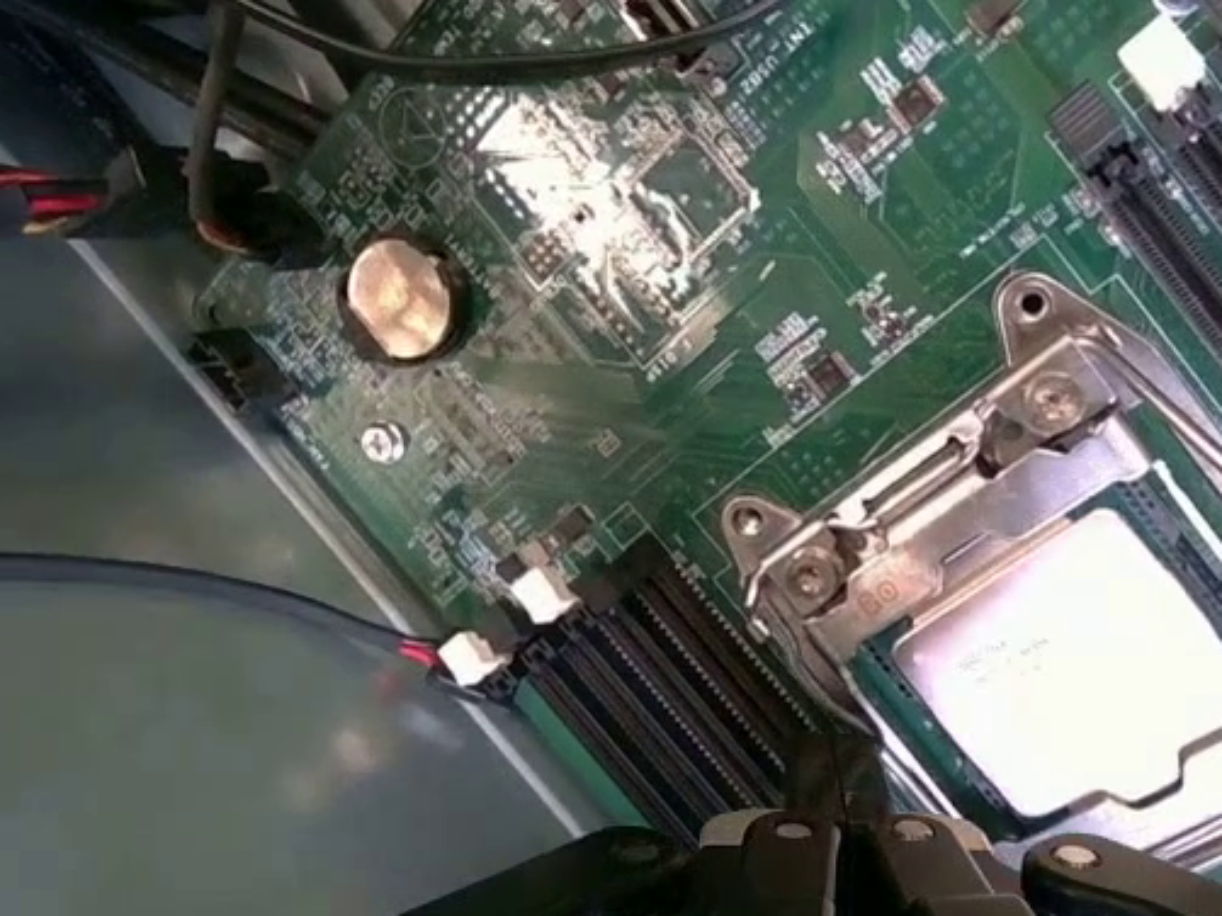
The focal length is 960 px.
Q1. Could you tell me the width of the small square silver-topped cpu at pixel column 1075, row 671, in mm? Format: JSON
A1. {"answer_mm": 42}

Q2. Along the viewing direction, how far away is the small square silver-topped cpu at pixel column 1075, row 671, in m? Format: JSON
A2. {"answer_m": 0.147}

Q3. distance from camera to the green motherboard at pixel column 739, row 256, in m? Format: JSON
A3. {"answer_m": 0.150}

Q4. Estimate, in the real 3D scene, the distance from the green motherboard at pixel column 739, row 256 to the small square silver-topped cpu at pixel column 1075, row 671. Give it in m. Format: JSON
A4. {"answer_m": 0.083}

